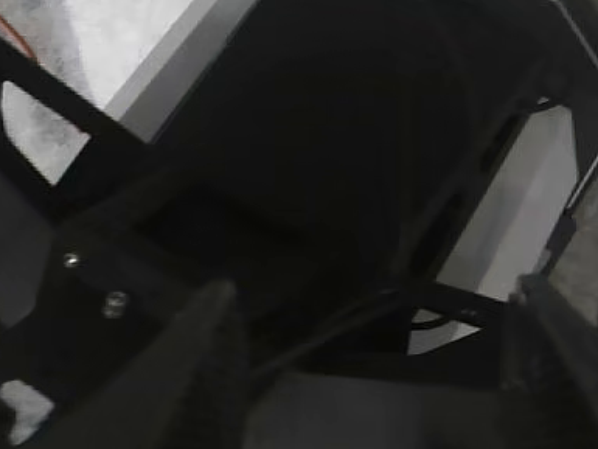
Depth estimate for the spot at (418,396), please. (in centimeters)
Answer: 36.0 centimeters, roughly.
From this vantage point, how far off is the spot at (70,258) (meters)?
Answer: I'd estimate 0.317 meters.
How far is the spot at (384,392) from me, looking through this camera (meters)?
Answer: 0.373 meters or so.
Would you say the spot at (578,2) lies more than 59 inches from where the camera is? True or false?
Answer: False
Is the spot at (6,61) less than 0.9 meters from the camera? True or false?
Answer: True
